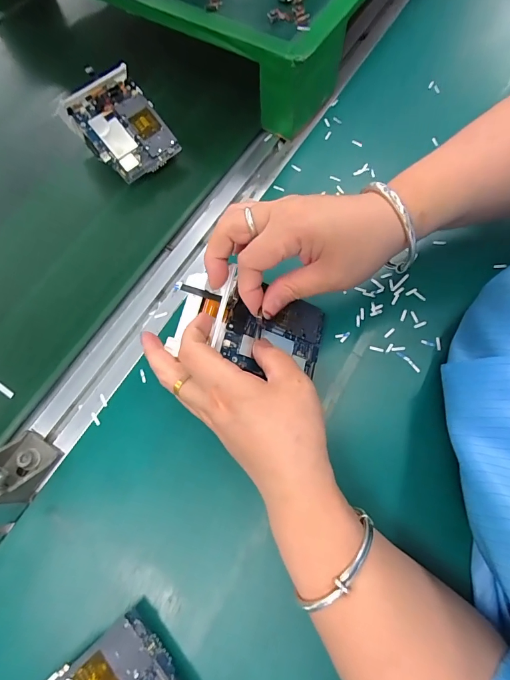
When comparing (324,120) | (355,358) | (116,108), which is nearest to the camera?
(355,358)

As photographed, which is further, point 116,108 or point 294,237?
point 116,108

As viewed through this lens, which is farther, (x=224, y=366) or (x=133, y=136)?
(x=133, y=136)

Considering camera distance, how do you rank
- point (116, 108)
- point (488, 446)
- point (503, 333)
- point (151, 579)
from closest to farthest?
point (488, 446), point (503, 333), point (151, 579), point (116, 108)

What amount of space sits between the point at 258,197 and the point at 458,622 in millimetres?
357

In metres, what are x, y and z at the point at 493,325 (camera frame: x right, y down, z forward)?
(0.154, -0.009, 0.242)

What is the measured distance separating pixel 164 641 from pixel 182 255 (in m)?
0.299

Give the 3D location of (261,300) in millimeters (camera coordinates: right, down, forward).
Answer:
(5, -27, 259)

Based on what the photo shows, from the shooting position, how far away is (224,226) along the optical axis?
0.241 m

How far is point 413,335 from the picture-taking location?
0.319 m

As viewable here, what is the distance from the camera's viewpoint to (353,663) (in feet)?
0.656

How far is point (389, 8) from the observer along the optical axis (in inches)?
18.28

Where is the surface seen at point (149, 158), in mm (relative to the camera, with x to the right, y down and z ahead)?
(-106, -182, 376)

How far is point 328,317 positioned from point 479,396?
0.134 meters

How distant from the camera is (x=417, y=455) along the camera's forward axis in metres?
0.289

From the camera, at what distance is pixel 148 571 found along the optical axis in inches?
10.52

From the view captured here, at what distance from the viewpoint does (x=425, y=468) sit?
0.934 ft

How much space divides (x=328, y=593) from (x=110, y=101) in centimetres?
44.0

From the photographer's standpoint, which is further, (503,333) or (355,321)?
(355,321)

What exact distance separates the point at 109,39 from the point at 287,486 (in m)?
0.562

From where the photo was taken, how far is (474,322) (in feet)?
0.865

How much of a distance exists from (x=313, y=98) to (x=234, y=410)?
354 mm

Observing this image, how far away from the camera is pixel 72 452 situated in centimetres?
29.0
